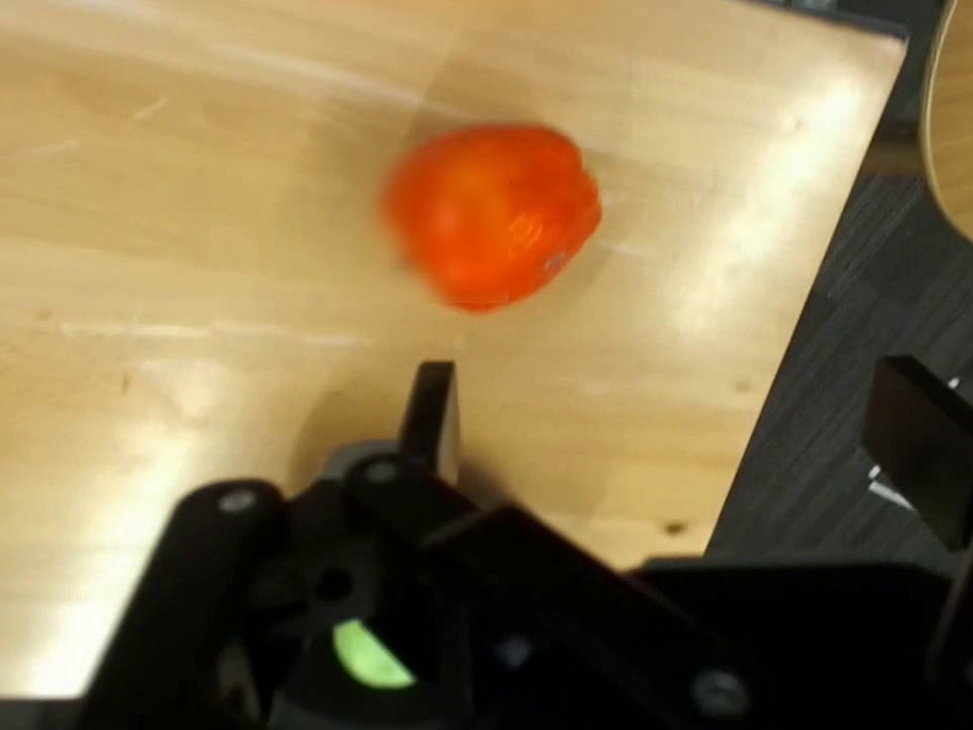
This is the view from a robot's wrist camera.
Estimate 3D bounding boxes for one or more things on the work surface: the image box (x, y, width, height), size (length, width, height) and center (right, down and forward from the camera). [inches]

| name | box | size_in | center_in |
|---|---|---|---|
| red tomato | [384, 126, 218, 185] | [3.1, 2.6, 2.3] | [0.1, -2.7, 12.3] |

